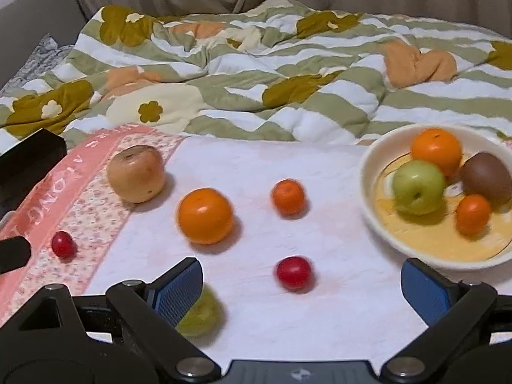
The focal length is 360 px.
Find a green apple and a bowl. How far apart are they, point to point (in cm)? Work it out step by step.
Green apple: pixel (418, 182), depth: about 32.8 cm
Bowl: pixel (391, 145), depth: about 40.6 cm
Gap across the image: about 4.2 cm
Depth gap = 40.6 - 32.8 = 7.8 cm
Straight-line distance = sqrt(gap across the image^2 + depth gap^2) = sqrt(4.2^2 + 7.8^2) = 8.9 cm
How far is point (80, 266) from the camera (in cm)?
35.2
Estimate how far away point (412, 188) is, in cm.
32.9
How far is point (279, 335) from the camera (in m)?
0.285
